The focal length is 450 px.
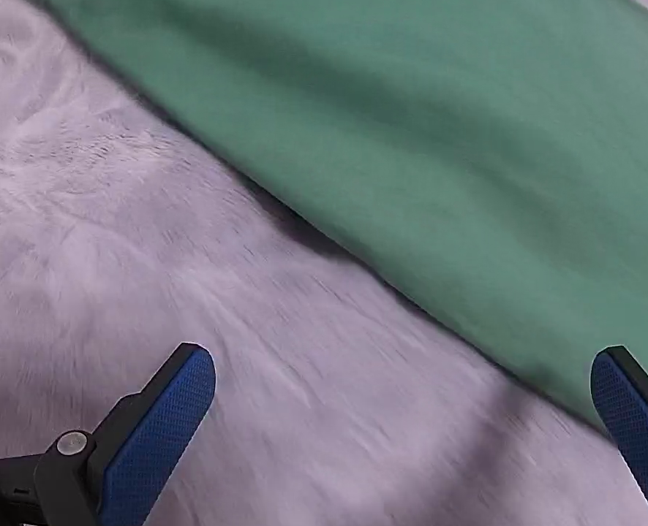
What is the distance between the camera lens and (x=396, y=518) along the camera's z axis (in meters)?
0.125

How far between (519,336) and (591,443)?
5.3 centimetres

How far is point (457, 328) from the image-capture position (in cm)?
13.8

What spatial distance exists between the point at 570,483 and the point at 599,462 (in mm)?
14

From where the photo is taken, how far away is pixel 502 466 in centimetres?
13.1

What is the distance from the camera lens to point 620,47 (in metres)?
0.157

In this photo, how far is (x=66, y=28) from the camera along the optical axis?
149 mm

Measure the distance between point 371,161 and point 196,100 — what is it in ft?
0.211

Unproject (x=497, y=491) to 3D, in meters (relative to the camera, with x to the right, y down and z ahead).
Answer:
(0.054, 0.078, 0.129)

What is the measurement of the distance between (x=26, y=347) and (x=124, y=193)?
6.2cm

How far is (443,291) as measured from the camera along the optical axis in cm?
13.8

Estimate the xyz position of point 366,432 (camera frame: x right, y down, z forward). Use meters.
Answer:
(0.011, 0.052, 0.130)

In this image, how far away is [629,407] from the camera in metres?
0.082

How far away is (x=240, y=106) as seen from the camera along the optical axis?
14.4 cm

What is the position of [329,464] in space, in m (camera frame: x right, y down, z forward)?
(0.000, 0.061, 0.127)

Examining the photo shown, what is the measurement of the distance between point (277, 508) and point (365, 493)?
2.7cm

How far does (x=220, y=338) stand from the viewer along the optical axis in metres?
0.133

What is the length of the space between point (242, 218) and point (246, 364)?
46 mm
